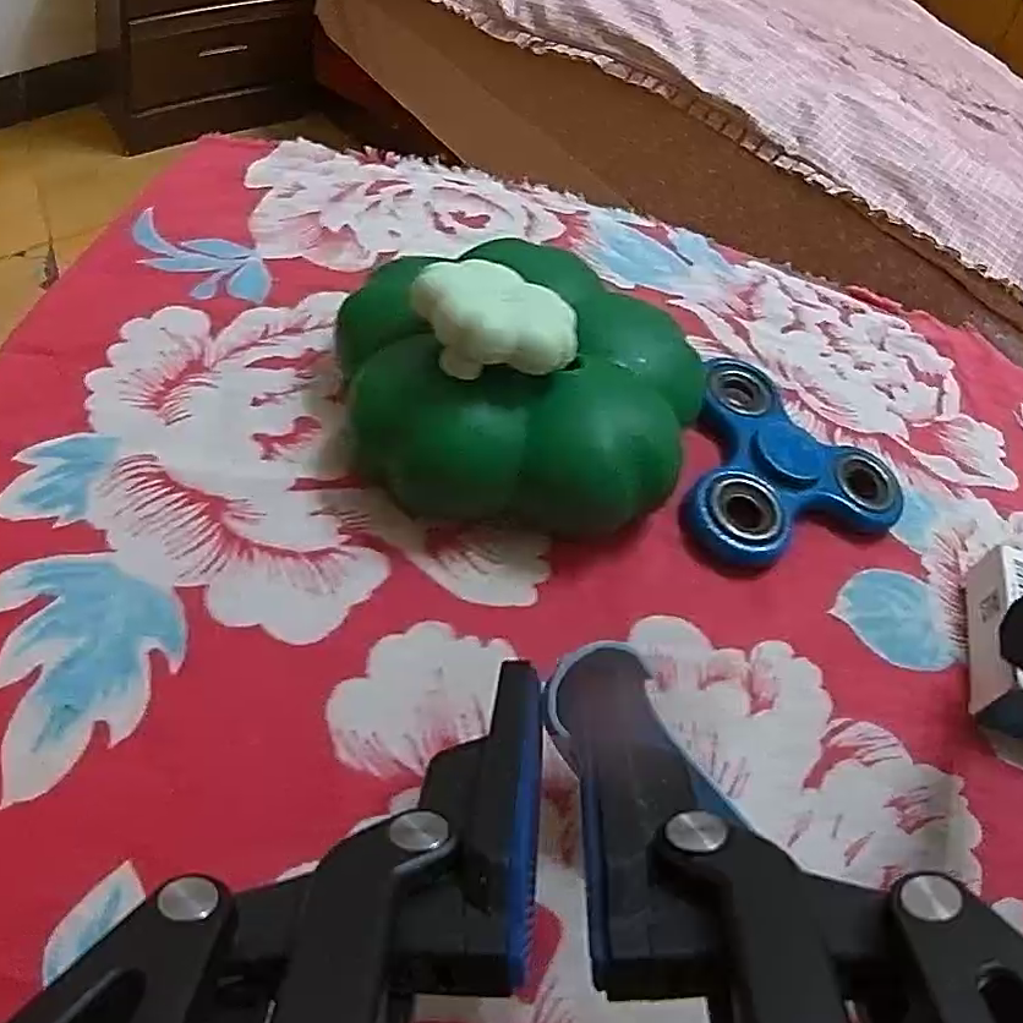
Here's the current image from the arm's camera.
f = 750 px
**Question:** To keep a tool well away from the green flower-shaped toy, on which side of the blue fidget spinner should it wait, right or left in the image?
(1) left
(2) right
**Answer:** (2) right

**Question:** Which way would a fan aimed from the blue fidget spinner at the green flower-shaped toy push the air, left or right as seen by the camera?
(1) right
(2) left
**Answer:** (2) left

